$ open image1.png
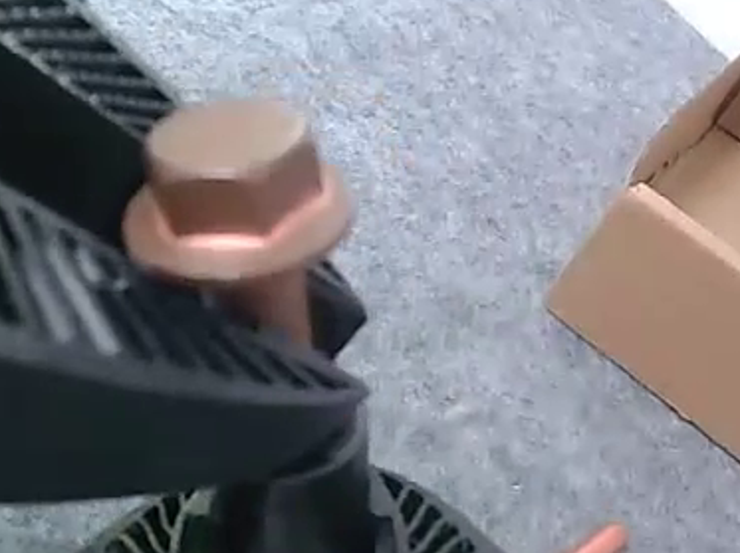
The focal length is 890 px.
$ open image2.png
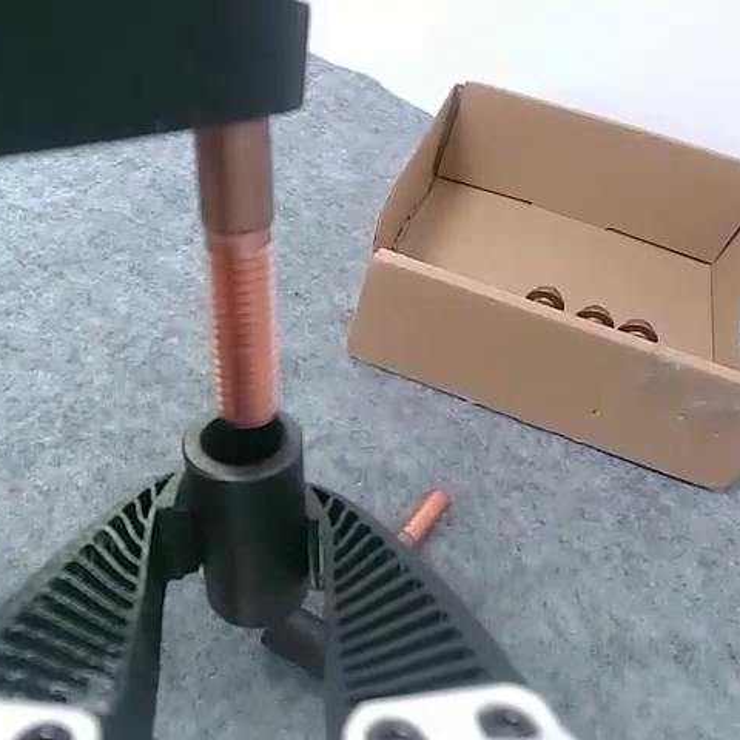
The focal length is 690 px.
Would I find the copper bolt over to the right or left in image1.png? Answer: left
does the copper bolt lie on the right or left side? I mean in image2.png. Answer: left
